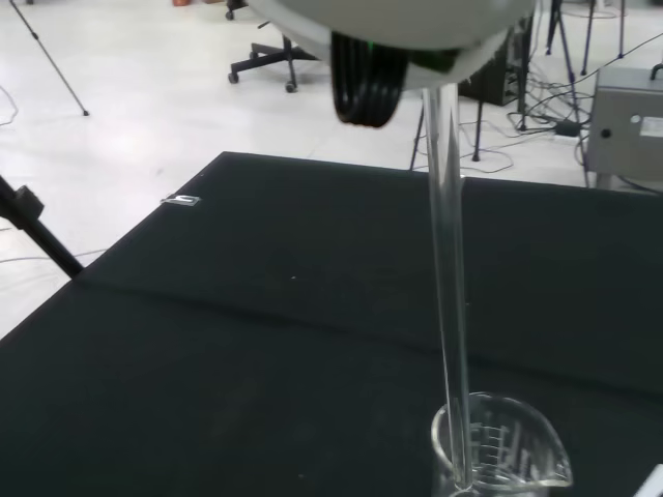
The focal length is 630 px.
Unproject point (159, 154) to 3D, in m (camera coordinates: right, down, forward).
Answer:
(-0.763, -0.413, 2.763)

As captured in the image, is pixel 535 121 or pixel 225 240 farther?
pixel 535 121

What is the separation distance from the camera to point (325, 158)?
264.9 cm

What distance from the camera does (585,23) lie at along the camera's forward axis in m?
3.933

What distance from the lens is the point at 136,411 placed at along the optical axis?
1.681 feet

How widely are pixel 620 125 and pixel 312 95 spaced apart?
1.630 meters

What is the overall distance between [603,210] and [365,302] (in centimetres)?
32.0

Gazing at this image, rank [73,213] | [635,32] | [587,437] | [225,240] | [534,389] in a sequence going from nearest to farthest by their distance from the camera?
[587,437]
[534,389]
[225,240]
[73,213]
[635,32]

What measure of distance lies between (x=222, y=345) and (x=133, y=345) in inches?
3.25

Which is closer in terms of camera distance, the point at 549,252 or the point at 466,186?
the point at 549,252

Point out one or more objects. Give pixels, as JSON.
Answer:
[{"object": "rod", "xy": [448, 259]}]

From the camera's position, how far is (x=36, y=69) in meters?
3.848

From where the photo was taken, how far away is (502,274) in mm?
641

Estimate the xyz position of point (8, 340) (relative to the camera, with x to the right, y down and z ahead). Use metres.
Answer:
(-0.304, 0.085, 0.596)

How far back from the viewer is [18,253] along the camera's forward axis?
2.155 m

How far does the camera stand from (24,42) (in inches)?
170.89

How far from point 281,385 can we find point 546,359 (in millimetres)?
224

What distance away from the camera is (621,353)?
539 mm
